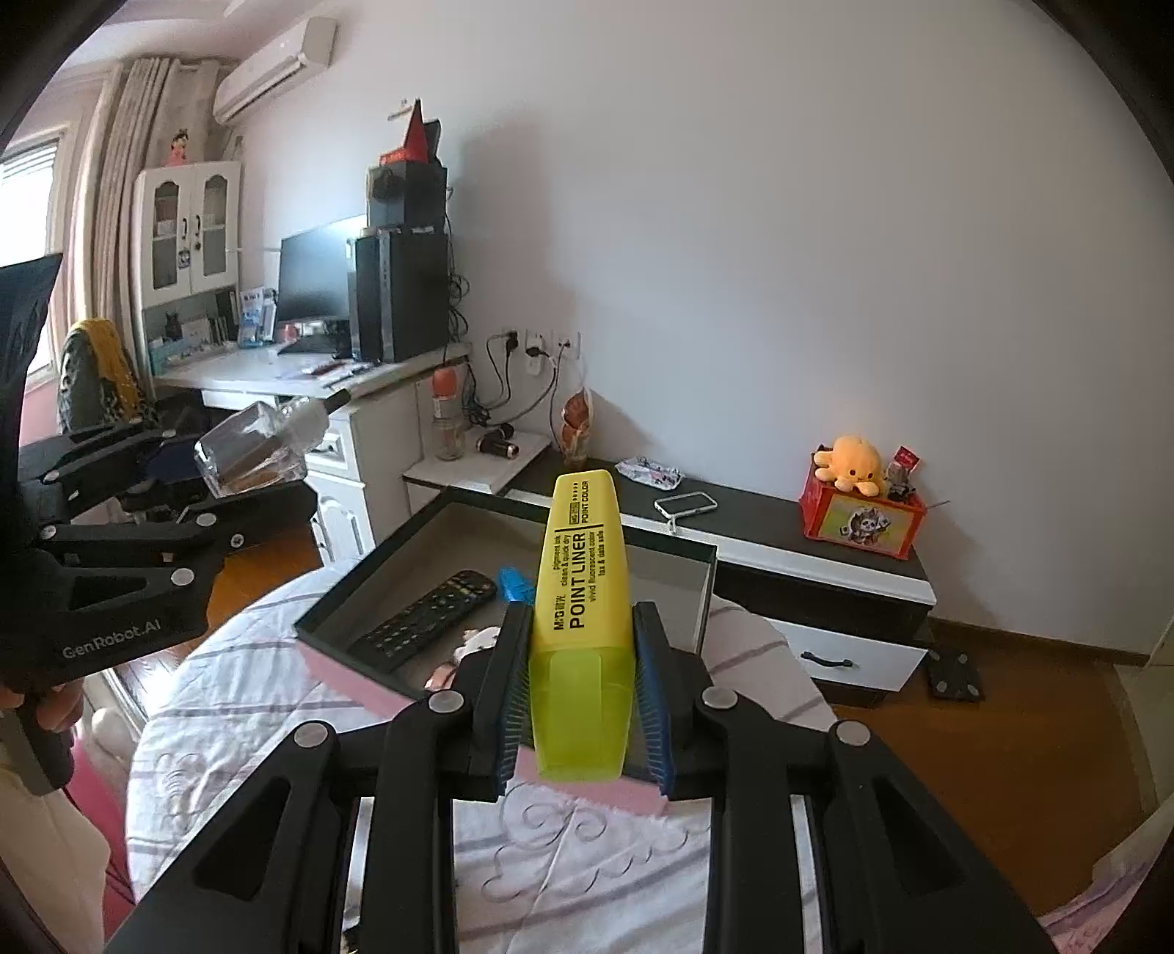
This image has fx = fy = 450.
### Assuming x increases rightward, does the plush have a larger x-coordinate than the image's centre pixel?
A: no B: yes
B

### If the plush were pushed to the left in the image, would it end up nearer the photo's centre?
A: yes B: no
A

